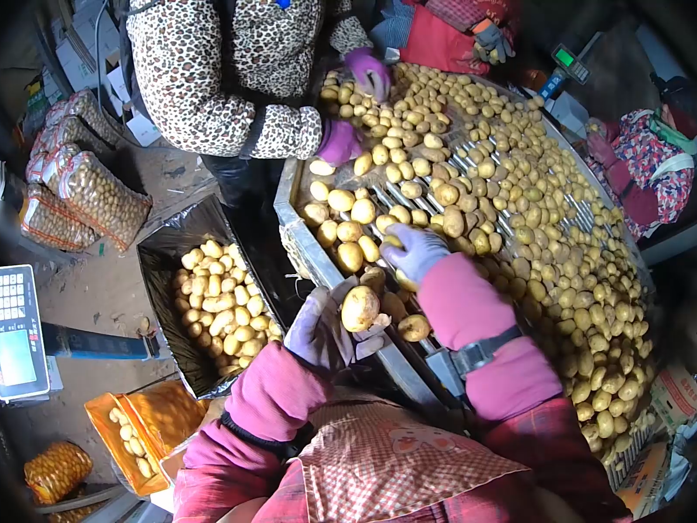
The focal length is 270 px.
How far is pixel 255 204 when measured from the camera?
2.900 ft

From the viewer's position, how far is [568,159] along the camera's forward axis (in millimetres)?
629

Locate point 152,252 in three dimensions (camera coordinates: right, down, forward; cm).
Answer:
(-52.0, -2.1, 57.4)

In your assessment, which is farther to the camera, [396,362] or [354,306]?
[396,362]

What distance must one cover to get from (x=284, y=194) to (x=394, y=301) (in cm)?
25.4

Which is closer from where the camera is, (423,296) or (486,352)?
(486,352)

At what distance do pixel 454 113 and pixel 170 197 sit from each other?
1414mm

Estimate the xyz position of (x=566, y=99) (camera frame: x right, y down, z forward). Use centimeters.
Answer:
(131.0, -97.8, 98.1)

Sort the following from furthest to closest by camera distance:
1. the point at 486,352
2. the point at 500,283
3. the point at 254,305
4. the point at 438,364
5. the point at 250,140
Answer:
the point at 254,305 > the point at 500,283 > the point at 250,140 > the point at 438,364 > the point at 486,352

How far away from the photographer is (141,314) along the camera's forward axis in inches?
38.76

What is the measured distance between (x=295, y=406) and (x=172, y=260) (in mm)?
593

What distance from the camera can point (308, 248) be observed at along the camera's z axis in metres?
0.41

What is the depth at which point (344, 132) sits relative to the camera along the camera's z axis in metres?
0.44

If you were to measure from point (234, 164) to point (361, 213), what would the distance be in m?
0.37

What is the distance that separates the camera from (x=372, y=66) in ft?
1.56

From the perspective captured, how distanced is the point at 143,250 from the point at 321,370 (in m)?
0.54

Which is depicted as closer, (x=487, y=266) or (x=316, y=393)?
(x=316, y=393)

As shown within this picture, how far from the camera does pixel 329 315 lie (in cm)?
34.0

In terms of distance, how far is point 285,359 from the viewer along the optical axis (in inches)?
11.14

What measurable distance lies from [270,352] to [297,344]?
35 mm

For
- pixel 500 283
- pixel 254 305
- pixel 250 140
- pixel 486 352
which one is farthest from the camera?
pixel 254 305

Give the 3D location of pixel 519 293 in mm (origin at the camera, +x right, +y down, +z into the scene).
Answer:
(346, 67, 463)

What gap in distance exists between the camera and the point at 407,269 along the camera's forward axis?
1.227ft
